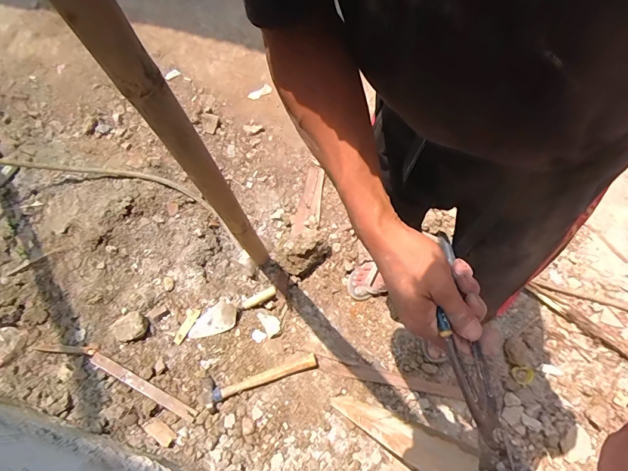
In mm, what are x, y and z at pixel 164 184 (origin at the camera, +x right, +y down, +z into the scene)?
(-544, -185, 1392)

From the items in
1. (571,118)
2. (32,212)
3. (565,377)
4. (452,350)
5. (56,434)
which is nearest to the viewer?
(571,118)

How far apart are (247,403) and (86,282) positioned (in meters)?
0.672

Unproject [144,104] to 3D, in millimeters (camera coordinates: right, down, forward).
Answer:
(-221, -171, 499)

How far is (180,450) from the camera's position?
101.0cm

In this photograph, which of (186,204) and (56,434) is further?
(186,204)

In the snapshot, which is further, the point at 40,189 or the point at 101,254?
the point at 40,189

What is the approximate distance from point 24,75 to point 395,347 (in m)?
2.043

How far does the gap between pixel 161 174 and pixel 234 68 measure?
1.787ft

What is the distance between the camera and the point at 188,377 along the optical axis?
3.724 feet

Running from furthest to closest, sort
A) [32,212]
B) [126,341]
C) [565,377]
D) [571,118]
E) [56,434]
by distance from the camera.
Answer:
[32,212], [126,341], [565,377], [56,434], [571,118]

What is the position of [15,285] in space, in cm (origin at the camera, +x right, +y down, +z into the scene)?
(-99.9, 16.9, 127.9)

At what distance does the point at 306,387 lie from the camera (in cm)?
108.3

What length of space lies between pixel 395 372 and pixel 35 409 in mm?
1009

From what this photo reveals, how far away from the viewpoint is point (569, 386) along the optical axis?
1.074 m

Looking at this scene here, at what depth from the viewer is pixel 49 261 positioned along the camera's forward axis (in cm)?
129.6

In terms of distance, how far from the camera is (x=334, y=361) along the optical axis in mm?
1093

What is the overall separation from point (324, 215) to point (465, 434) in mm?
791

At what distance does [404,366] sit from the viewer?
109.6cm

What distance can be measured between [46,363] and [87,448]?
40.3 centimetres

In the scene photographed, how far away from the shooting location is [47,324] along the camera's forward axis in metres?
1.194

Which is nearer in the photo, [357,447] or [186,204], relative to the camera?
[357,447]

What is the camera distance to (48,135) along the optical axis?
1.658 meters
